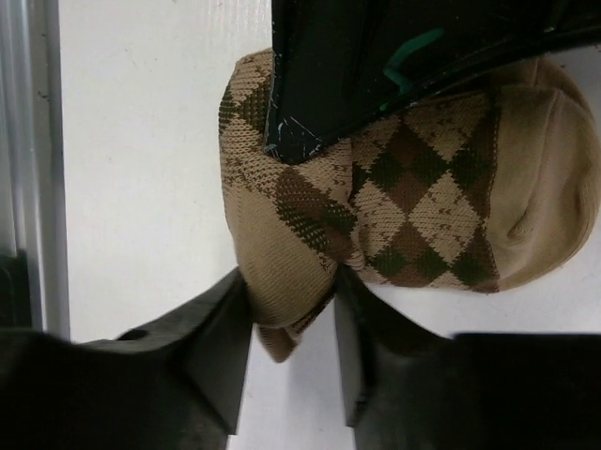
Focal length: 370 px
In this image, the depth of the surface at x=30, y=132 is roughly 191mm.
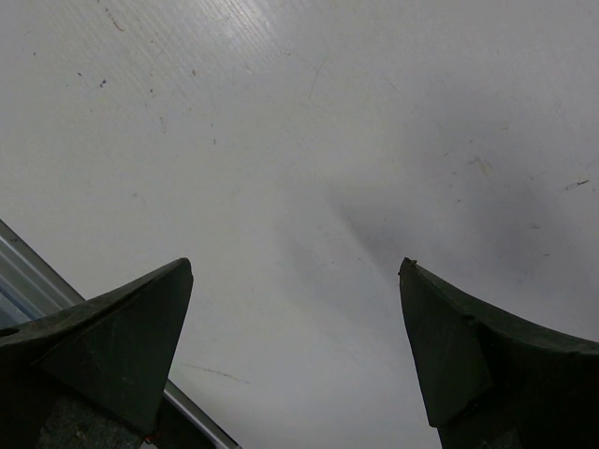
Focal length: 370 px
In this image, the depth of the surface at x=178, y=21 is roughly 194mm.
